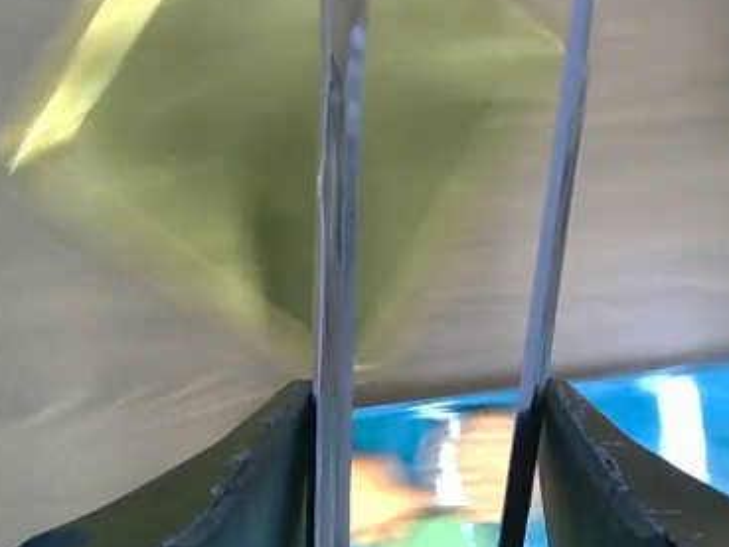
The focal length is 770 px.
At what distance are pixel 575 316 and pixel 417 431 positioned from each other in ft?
0.27

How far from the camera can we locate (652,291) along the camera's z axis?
0.32 meters

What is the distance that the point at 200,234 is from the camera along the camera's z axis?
333 mm

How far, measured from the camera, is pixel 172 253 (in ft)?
1.09

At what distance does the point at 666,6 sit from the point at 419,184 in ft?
0.43

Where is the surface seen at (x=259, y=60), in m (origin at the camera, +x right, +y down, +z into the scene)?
(-0.043, -0.089, 0.331)

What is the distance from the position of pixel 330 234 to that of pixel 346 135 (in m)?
0.04

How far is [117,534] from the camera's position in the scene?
8.0cm

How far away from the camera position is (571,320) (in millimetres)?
325

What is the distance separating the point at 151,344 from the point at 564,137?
0.20m

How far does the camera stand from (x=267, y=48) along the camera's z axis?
331mm

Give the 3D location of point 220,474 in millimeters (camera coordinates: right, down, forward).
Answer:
(-18, 26, 98)

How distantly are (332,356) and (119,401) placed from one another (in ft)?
0.30

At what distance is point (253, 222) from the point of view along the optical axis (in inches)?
13.05

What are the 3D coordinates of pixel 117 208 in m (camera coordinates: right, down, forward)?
(-0.103, -0.027, 0.335)

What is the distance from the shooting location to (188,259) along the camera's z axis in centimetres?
33.3

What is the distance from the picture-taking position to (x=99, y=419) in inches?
13.21

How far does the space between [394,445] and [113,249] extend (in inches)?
5.64
